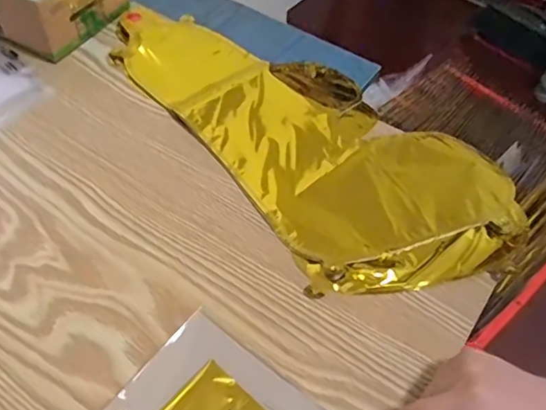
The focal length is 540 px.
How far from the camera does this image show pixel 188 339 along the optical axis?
0.39m

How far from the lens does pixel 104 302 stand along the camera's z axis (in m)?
0.41

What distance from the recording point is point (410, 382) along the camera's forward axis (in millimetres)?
374

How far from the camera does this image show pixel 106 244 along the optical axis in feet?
1.43

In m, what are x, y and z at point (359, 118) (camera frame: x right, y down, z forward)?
(0.086, -0.086, 0.533)

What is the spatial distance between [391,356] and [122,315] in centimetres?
19.9

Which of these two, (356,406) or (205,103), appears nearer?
(356,406)

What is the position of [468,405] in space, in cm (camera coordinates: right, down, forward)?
(11.3, 11.6, 31.1)

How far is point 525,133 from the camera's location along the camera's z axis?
89.3cm

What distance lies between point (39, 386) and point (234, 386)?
13.2cm

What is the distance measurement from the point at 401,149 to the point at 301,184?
97 millimetres

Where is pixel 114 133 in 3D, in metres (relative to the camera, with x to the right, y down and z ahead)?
(-0.151, -0.068, 0.513)

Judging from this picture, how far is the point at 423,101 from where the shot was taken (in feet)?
2.89

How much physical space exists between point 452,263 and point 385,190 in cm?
8.4

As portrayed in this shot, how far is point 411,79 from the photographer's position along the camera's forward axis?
932 mm

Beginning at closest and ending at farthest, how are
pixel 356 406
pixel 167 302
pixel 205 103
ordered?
pixel 356 406, pixel 167 302, pixel 205 103

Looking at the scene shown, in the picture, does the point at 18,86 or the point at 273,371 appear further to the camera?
the point at 18,86

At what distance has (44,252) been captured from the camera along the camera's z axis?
0.43 m

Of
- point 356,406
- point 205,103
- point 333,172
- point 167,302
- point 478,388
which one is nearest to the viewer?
point 478,388

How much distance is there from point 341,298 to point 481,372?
0.374ft

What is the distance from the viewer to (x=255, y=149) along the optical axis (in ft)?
1.62

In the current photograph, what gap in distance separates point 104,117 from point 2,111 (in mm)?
99

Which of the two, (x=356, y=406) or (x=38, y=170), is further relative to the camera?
(x=38, y=170)
